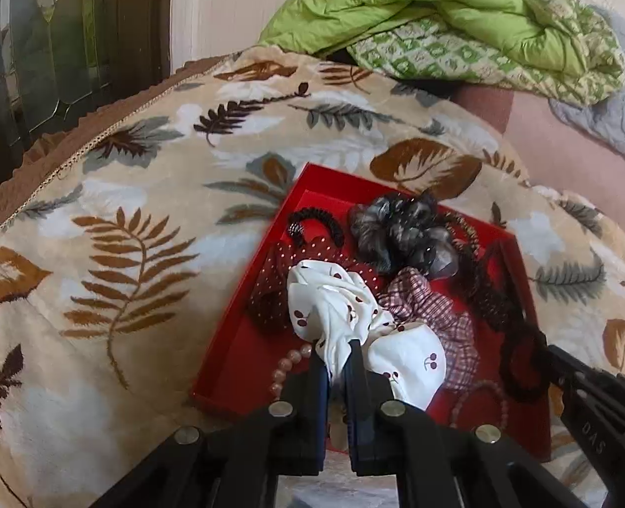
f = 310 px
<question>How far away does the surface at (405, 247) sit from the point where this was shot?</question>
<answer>Roughly 22.8 cm.</answer>
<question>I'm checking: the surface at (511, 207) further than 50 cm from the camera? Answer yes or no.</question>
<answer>No.</answer>
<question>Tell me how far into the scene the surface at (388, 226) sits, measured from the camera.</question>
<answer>Roughly 23.7 cm.</answer>
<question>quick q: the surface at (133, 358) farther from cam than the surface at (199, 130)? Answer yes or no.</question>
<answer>No.</answer>
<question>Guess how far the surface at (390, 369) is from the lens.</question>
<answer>Roughly 11.6 cm.</answer>
